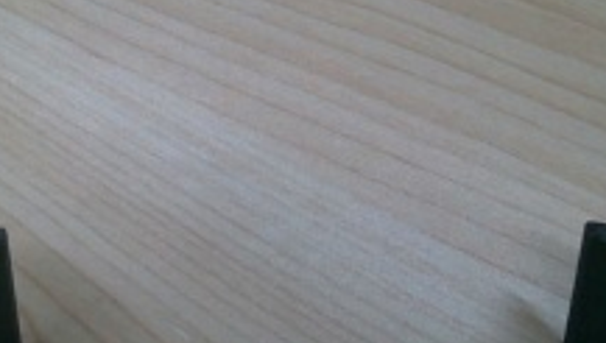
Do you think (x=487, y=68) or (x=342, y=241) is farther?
(x=487, y=68)

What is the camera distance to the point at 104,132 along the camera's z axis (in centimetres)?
11.5

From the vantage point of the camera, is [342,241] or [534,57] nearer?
[342,241]

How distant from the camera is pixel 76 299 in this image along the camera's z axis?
0.320 ft

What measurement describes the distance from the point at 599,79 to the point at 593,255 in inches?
2.42

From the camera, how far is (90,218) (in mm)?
105

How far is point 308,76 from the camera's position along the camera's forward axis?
12.6 centimetres

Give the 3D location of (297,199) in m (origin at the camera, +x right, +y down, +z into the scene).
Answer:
(-0.001, 0.005, 0.111)

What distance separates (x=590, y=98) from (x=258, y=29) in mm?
69

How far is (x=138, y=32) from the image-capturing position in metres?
0.13

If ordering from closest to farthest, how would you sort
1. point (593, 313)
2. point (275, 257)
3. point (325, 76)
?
1. point (593, 313)
2. point (275, 257)
3. point (325, 76)

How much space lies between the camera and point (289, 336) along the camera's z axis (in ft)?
0.32

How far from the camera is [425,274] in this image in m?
0.11

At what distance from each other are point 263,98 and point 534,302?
2.43 inches

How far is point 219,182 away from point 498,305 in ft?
0.17

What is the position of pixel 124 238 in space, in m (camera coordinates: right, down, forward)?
(-0.032, 0.012, 0.104)

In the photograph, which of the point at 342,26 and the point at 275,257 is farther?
the point at 342,26

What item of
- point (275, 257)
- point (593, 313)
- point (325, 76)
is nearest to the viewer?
point (593, 313)

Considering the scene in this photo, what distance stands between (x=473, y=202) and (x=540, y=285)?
0.060 feet

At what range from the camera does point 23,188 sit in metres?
0.11

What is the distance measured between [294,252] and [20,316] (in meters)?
0.05

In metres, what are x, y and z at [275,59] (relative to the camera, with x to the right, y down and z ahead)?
(-0.006, -0.023, 0.128)

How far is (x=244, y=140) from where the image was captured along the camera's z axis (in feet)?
0.38
